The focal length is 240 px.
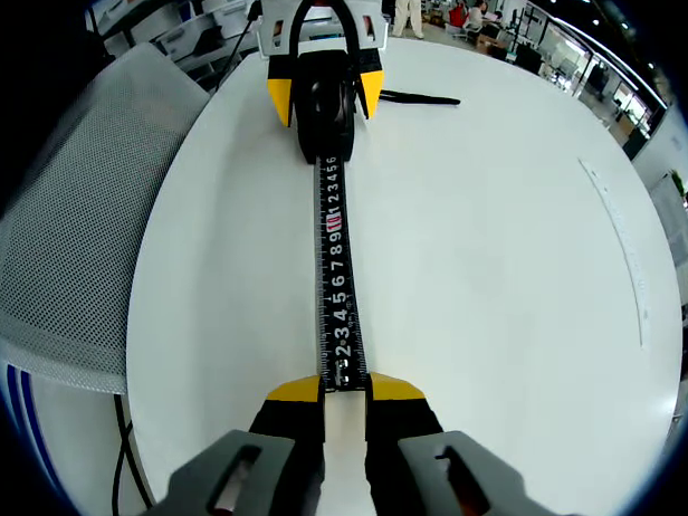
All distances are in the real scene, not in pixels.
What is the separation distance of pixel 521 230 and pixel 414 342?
5.12 inches

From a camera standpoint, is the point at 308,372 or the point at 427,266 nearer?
the point at 308,372

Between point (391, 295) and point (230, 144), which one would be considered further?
point (230, 144)

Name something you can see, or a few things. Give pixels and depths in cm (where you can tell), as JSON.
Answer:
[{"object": "blade", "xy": [334, 258], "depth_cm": 14.2}, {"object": "black cable", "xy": [417, 98]}, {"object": "case", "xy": [323, 103], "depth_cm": 13.9}]

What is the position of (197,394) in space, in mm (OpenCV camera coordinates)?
(-101, 92, 117)

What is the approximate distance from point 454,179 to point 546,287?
11.9cm

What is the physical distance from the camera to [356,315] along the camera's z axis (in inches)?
5.01

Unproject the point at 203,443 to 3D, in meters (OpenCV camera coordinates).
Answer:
(-0.098, 0.127, 0.102)

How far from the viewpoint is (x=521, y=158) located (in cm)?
19.0

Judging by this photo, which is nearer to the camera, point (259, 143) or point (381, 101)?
point (259, 143)

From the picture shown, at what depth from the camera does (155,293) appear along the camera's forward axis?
14.7 cm

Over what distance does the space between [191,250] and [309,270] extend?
0.102m

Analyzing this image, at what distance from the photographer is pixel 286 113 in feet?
0.550

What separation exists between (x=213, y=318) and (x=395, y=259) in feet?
0.420

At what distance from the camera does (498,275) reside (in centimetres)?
14.1

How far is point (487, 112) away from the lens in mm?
226

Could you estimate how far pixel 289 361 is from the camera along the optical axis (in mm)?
127

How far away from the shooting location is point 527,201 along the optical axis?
16.6 centimetres
